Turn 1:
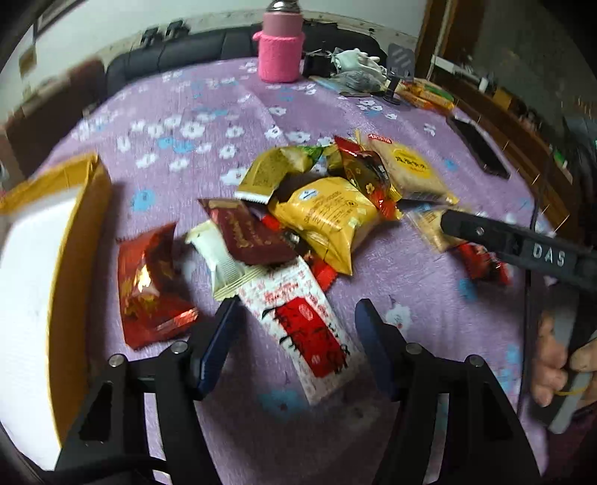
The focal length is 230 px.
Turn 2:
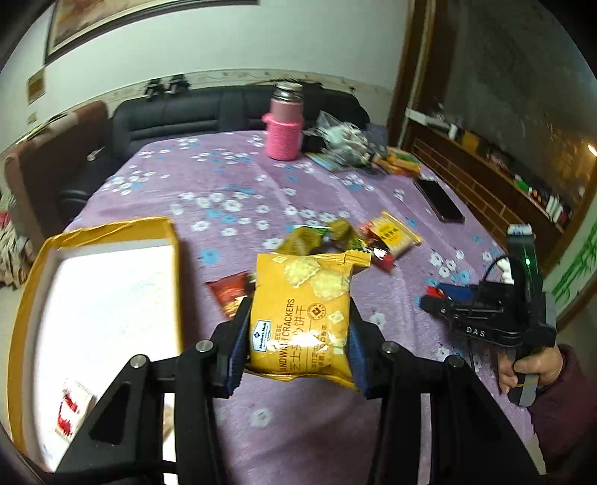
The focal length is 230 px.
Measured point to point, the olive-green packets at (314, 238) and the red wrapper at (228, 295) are 124 mm apart.
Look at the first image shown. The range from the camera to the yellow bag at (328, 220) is 125 mm.
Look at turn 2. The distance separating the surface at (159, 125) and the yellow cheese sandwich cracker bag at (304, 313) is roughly 1543 mm.
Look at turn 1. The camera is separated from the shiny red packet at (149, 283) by 97 mm.
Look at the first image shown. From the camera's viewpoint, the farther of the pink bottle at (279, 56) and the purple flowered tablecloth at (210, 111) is the pink bottle.
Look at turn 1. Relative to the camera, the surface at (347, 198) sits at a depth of 141 mm.
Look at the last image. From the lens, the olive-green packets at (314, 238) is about 278 mm away.
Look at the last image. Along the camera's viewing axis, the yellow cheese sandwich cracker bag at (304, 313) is 98 mm out.
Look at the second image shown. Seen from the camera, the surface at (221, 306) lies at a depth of 203 mm.
